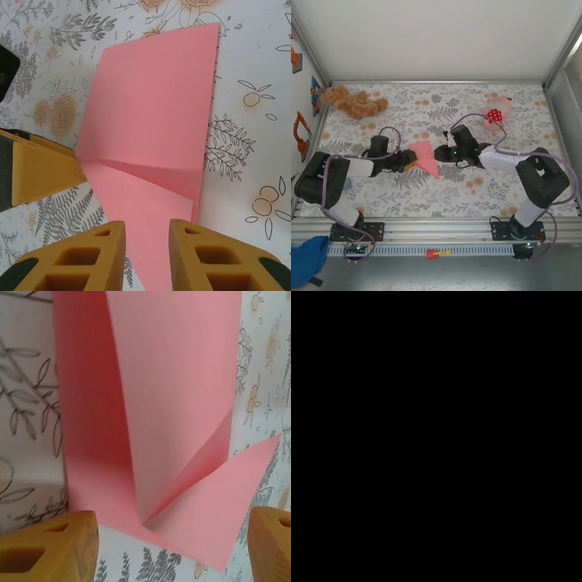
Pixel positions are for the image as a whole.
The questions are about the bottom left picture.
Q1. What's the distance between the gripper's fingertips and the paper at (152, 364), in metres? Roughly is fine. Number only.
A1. 0.05

